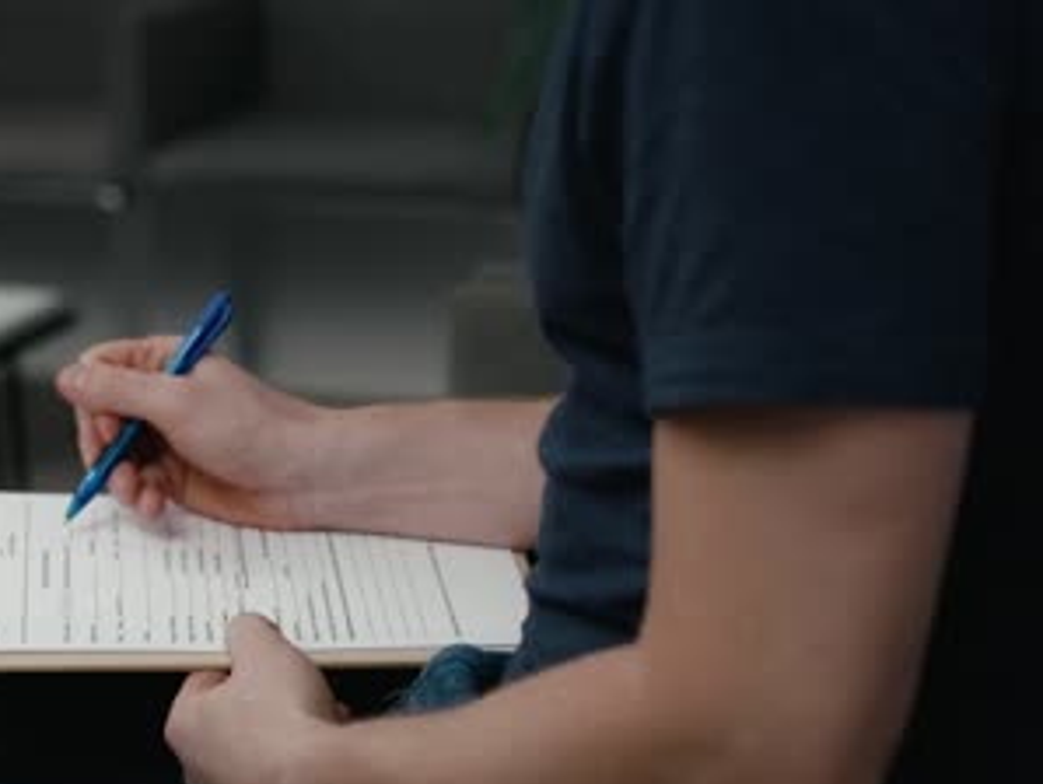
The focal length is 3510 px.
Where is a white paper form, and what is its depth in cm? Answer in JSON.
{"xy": [187, 582], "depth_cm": 165.8}
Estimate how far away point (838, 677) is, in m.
1.284
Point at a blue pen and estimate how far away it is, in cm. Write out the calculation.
Location: (134, 428)
Edges: (68, 519), (229, 295)
Apparent size = sqrt((229 - 68)^2 + (519 - 295)^2) = 276 px
Real size: about 14.1 cm
Distance = focal length * real size / apparent size = 3510 * 14.1 / 276 = 179.3 cm
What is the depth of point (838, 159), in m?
1.244
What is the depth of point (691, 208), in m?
1.255
